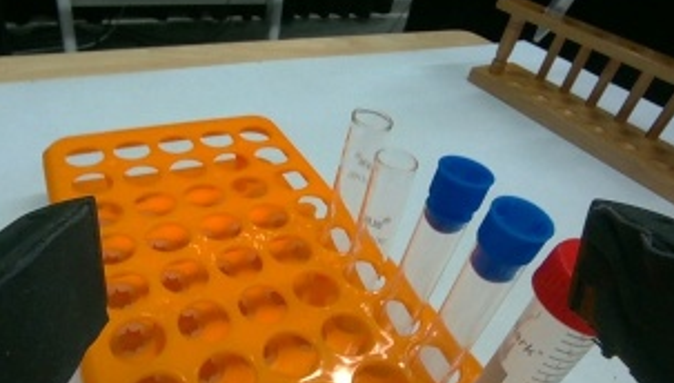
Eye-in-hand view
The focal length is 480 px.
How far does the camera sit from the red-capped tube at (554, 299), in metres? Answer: Close to 0.110 m.
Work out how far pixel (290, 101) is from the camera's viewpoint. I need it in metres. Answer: Looks like 0.414 m.
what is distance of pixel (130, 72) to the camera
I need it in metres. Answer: 0.442 m or so.
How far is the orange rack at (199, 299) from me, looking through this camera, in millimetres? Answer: 171 mm, roughly.
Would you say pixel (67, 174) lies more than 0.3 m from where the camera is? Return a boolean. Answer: false
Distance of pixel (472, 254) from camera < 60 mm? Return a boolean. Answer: false
